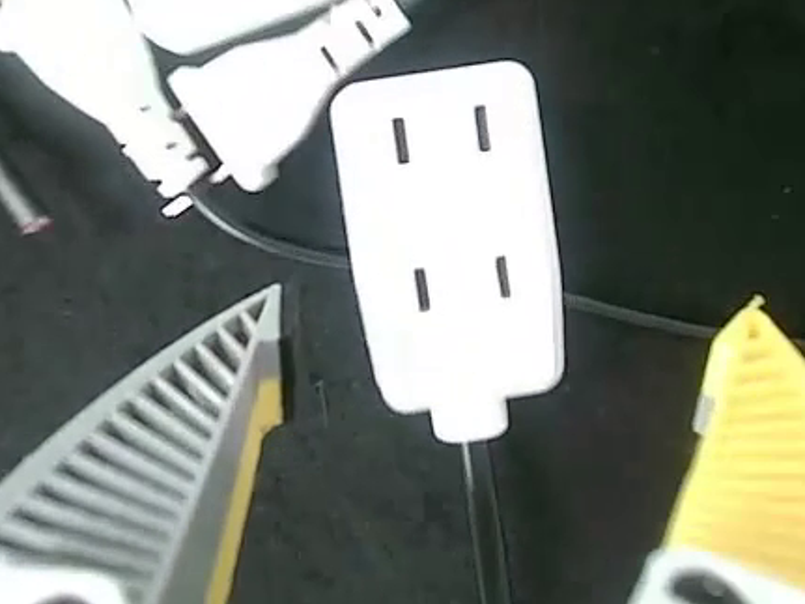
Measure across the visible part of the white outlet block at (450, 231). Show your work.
True span ≈ 5.5 cm
Endpoints: (429, 72), (478, 440)
Span in pixels = √((478 − 429)² + (440 − 72)²) = 371 px
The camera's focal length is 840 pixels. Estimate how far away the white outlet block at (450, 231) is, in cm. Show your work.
Distance = focal length × true span / span in pixels = 840 × 5.5 / 371 = 12.5 cm
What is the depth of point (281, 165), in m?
0.154
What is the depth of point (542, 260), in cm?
12.1
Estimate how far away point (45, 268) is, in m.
0.160
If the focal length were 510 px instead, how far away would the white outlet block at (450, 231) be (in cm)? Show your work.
Distance = focal length × true span / span in pixels = 510 × 5.5 / 371 = 7.6 cm
